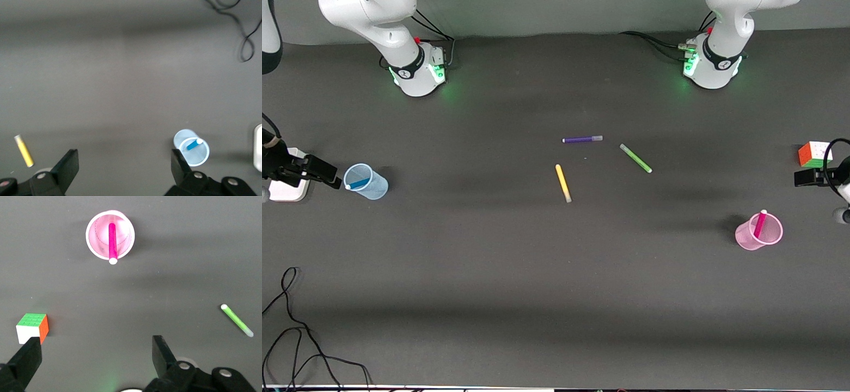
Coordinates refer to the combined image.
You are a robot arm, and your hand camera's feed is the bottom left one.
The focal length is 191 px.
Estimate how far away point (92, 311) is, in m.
0.522
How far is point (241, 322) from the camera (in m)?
0.495
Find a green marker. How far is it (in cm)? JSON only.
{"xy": [236, 321], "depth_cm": 49.4}
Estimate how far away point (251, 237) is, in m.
0.425
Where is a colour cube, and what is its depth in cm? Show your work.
Pixel: (33, 327)
Edges: (16, 328), (48, 328)
Span in pixels = 48 - 16 = 32 px
Actual span ≈ 8.5 cm
Distance = focal length × actual span / span in pixels = 191 × 8.5 / 32 = 50.7 cm
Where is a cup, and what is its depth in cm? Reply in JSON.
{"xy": [98, 236], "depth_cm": 42.8}
